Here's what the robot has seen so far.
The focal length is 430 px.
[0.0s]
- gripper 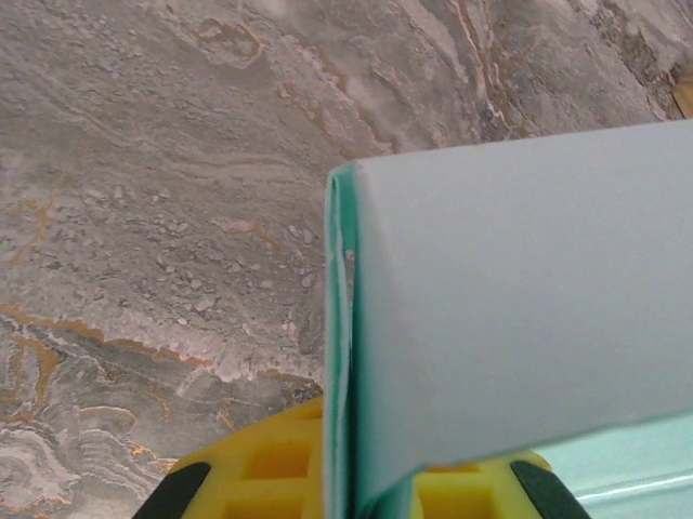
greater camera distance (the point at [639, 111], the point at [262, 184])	point at [639, 111]
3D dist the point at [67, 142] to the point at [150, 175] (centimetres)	2.5
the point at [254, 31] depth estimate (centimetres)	15.5
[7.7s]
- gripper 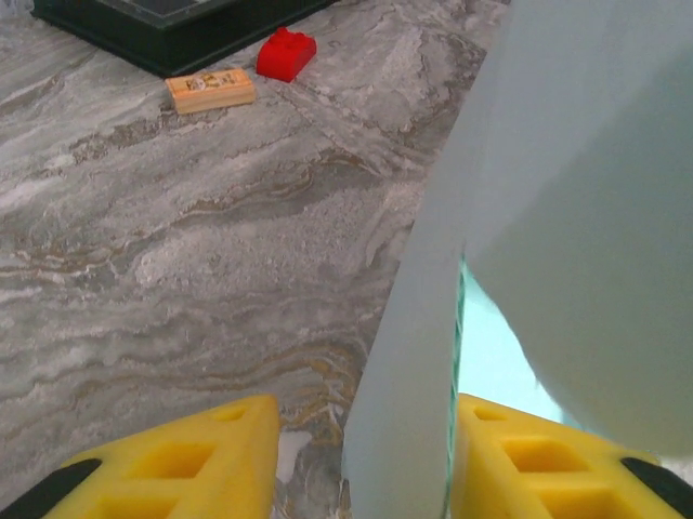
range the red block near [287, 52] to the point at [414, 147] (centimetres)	14.0
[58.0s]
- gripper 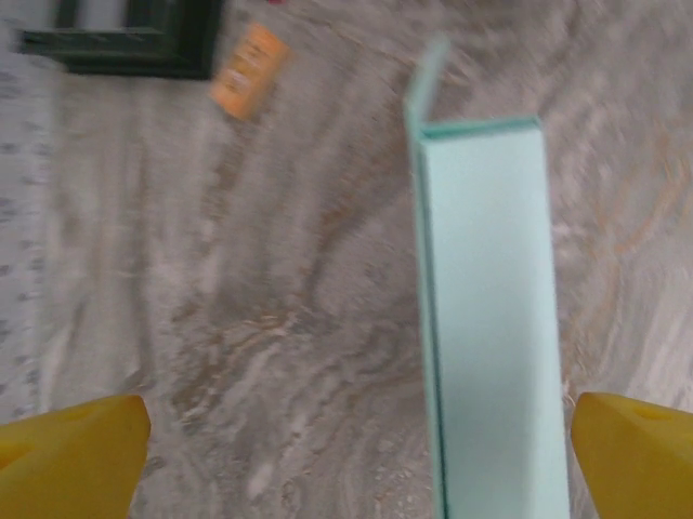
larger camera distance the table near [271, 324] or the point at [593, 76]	table near [271, 324]
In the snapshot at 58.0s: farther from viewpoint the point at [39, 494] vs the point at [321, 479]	point at [321, 479]
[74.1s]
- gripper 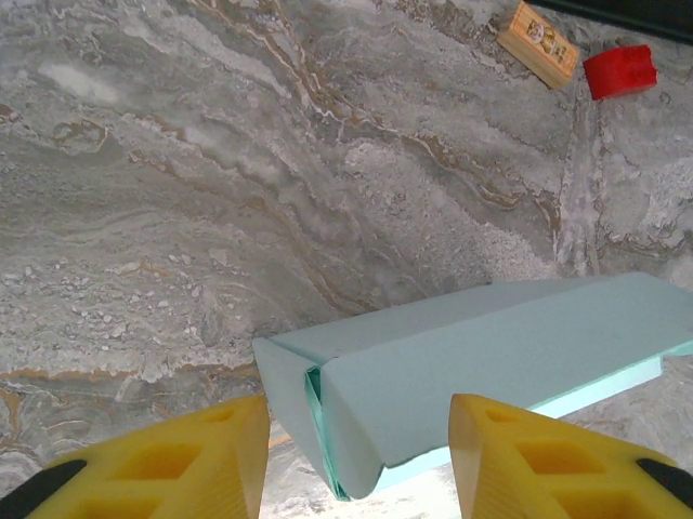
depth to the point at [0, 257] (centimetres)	18.2
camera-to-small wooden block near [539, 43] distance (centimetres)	29.4
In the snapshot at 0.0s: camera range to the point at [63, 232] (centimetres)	13.0
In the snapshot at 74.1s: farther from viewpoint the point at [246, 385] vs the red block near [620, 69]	red block near [620, 69]
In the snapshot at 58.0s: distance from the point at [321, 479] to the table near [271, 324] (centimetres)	11.0
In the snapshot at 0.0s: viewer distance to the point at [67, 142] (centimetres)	13.1
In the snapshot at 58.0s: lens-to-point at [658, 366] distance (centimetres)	21.0
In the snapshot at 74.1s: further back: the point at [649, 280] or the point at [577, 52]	point at [577, 52]
